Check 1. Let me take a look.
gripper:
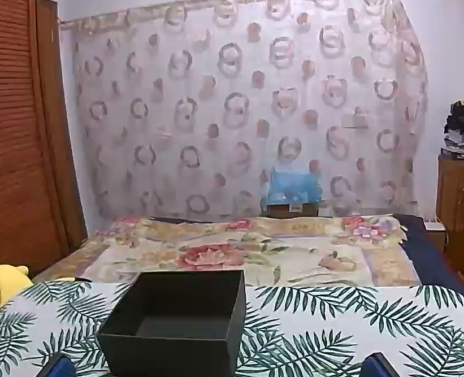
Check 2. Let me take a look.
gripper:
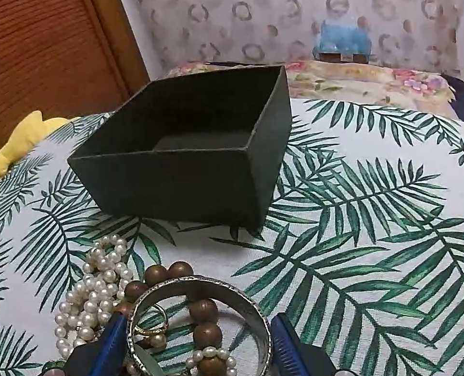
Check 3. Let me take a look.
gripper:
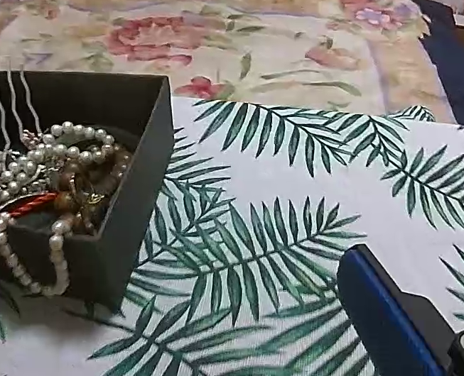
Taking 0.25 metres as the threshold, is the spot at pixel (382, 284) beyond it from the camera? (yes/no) No.
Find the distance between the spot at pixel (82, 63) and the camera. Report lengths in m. Approximately 0.97 metres.
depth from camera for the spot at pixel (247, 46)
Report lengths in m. Approximately 1.05 metres.
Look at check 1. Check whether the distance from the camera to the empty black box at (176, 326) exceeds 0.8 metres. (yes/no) No.
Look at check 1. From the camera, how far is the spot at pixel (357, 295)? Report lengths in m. Approximately 0.41 metres.
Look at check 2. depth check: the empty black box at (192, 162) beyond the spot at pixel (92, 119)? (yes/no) No.
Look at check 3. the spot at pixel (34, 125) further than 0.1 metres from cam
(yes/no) Yes.
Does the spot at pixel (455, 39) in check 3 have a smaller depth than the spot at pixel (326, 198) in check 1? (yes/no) Yes.
